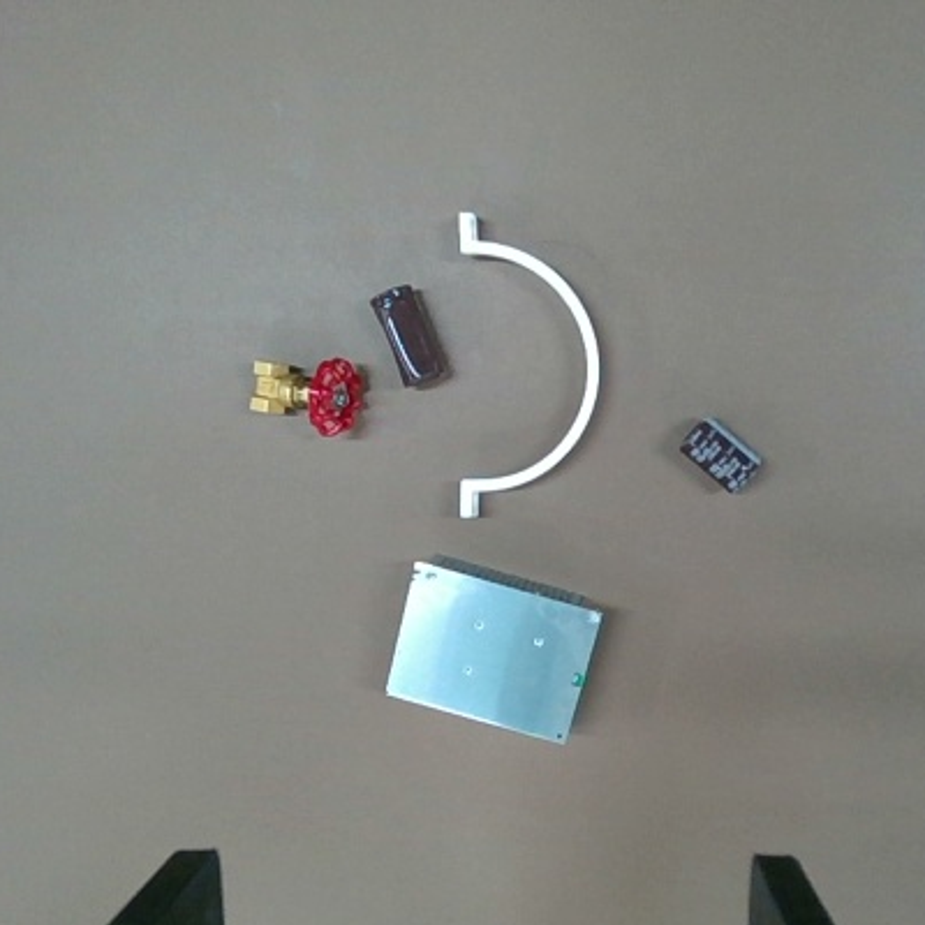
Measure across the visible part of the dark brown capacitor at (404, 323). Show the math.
Actual size ≈ 6.5 cm
Edge pixels: (391, 290), (430, 385)
Size in the image = √((430 − 391)² + (385 − 290)²) = 103 px
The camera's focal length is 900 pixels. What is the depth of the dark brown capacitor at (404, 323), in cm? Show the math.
Depth = focal length × actual size ÷ size in the image = 900 × 6.5 ÷ 103 = 56.8 cm
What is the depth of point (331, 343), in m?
0.614
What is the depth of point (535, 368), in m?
0.606
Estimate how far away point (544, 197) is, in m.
0.583
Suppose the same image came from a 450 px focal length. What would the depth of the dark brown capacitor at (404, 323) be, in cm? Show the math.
Depth = focal length × actual size ÷ size in the image = 450 × 6.5 ÷ 103 = 28.4 cm
